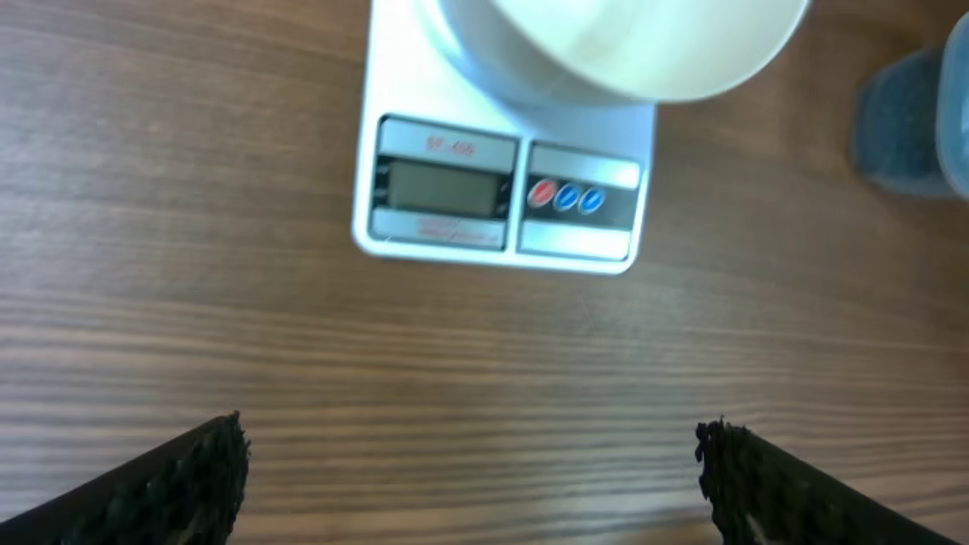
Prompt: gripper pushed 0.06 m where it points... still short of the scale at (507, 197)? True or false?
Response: true

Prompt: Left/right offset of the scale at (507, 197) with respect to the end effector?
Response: right by 0.011 m

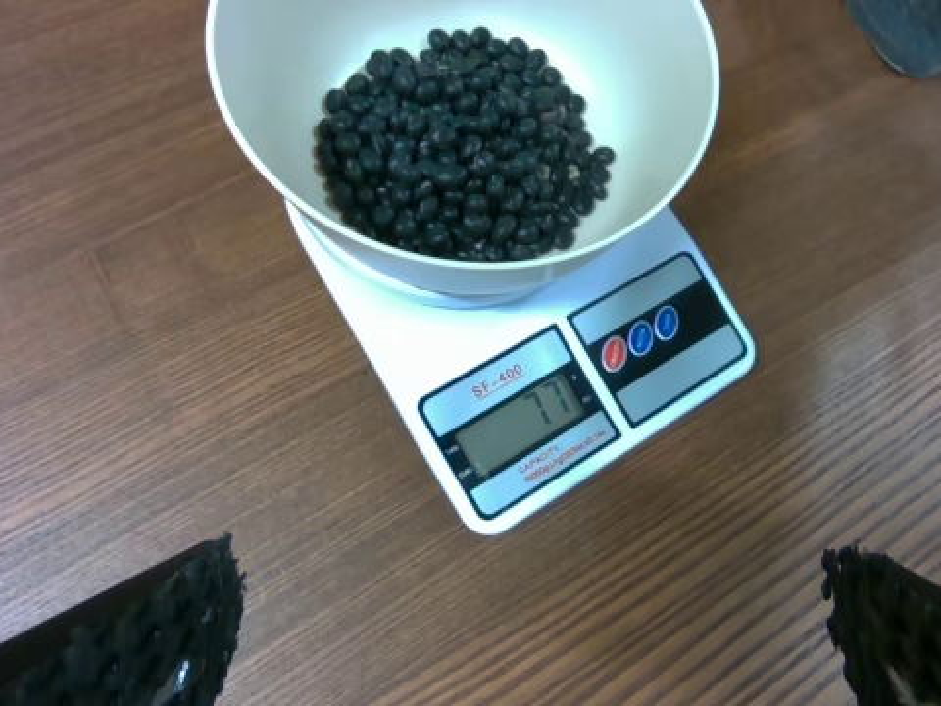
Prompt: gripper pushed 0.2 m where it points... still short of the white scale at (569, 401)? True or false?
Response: false

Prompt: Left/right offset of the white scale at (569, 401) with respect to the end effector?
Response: right by 0.008 m

